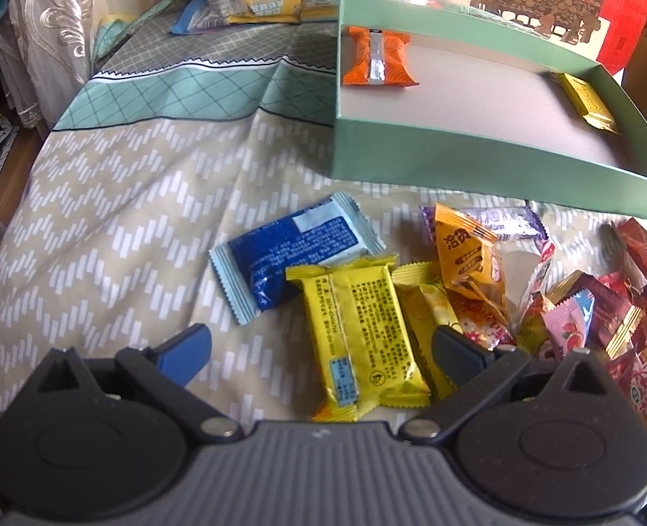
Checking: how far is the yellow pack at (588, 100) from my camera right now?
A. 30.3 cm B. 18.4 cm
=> A.
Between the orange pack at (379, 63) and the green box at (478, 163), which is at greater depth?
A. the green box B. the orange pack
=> B.
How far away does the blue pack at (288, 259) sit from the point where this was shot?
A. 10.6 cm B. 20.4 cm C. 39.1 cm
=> B.
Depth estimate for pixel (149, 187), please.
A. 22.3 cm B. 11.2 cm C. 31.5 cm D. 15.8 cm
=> A.
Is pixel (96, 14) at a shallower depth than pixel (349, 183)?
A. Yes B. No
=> B.
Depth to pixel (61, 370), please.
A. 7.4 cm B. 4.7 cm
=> A.
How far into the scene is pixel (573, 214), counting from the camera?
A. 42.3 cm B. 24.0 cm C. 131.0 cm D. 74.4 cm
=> B.
